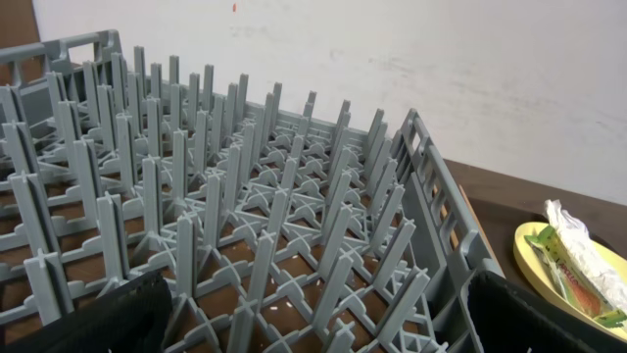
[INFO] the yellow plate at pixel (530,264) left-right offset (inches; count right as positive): 10
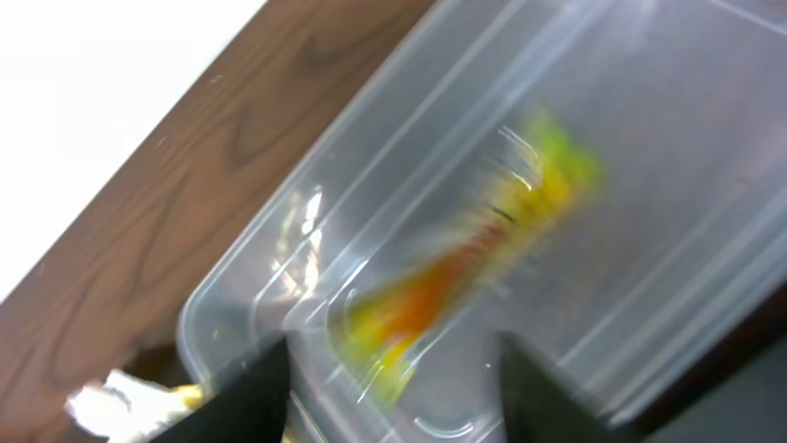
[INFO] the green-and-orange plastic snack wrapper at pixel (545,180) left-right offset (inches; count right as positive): 3
